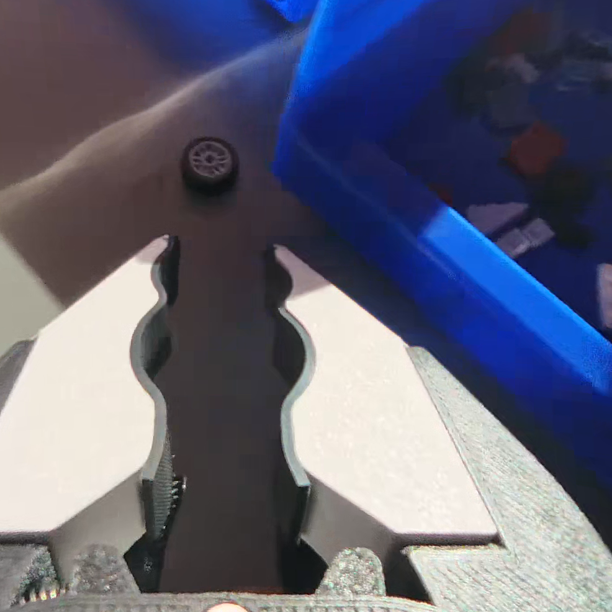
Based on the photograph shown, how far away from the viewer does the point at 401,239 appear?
0.459 ft

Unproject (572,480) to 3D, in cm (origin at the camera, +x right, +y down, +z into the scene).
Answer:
(8.4, 5.7, 18.1)

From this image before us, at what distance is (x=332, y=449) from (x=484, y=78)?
0.192 metres

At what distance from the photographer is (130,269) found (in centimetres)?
11.1

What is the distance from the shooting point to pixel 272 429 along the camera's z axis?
163mm

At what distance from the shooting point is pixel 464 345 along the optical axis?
170 mm

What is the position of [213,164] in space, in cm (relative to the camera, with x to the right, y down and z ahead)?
(-3.5, -5.2, 17.9)

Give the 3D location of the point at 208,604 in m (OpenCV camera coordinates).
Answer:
(-0.011, 0.032, 0.053)

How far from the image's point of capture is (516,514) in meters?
0.073

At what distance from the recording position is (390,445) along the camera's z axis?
0.080m

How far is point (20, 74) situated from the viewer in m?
0.177

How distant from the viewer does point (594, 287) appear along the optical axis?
0.656 feet

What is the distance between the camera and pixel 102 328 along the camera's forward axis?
0.093 m

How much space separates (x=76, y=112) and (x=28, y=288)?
0.072 metres

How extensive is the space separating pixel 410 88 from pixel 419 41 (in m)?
0.029
